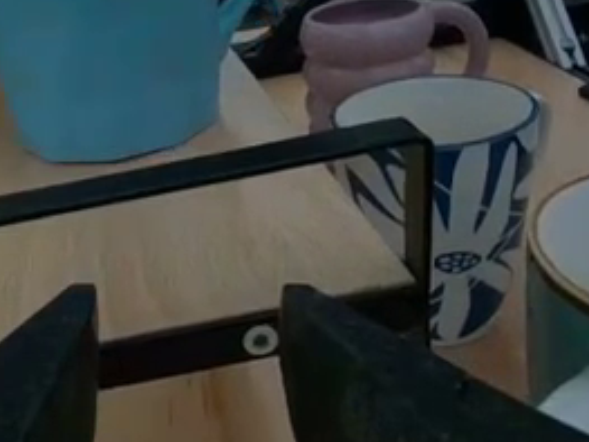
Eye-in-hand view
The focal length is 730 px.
Which of the two, pixel x=543, y=115 or pixel x=220, y=299, is further from the camera?
Answer: pixel x=543, y=115
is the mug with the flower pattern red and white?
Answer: no, the flower-patterned mug is dark blue and white.
distance pixel x=554, y=3 and the low black-framed wooden shelf seen at x=153, y=256
(in cm)
Answer: 61.2 centimetres
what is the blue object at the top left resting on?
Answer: it's resting on the wooden board with the black frame.
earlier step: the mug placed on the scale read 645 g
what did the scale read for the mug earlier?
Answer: 645 g
Is pixel x=554, y=3 further away from the camera than the low black-framed wooden shelf seen at x=153, y=256?
Answer: yes
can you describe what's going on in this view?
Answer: dark gripper fingers reach in from the bottom, in front of a wooden board with a black frame. a blue object sits on the board, and a pinkish mug, a floral mug and part of a greenish cup are off to the right.
